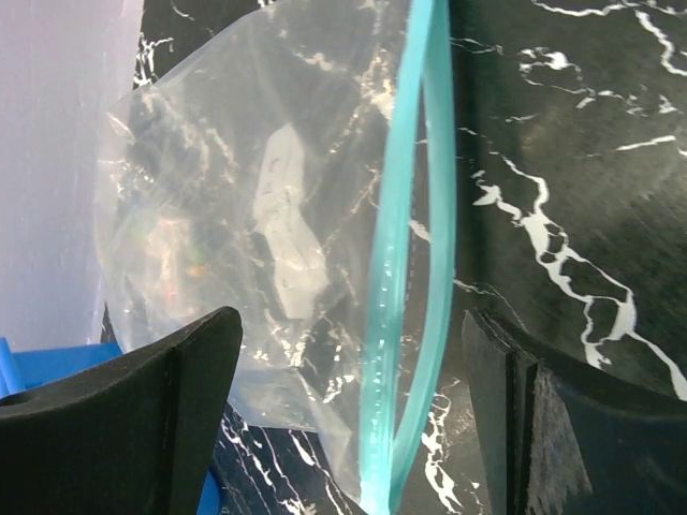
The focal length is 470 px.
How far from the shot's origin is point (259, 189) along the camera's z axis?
0.324 metres

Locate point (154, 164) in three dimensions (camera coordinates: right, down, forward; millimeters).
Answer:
(-173, -85, 439)

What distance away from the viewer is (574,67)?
162 millimetres

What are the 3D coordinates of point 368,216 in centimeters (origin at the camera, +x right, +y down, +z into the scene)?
(1.4, -2.2, 25.0)

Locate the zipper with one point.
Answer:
(410,246)

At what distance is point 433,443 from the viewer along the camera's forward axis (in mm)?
239

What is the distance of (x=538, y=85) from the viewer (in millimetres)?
172

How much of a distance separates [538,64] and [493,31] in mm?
25

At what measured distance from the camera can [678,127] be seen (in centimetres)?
14.0

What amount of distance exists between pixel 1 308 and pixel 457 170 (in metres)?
0.610

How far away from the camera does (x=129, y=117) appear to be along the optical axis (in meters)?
0.469

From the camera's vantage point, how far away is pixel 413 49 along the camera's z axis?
0.178 metres

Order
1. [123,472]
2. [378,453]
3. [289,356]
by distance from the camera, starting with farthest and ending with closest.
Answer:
[289,356] → [378,453] → [123,472]

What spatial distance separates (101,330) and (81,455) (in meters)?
0.686

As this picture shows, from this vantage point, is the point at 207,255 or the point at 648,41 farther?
the point at 207,255

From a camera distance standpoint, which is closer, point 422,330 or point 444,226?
point 444,226

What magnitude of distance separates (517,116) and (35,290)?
0.619 metres

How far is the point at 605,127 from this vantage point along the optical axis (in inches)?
6.17
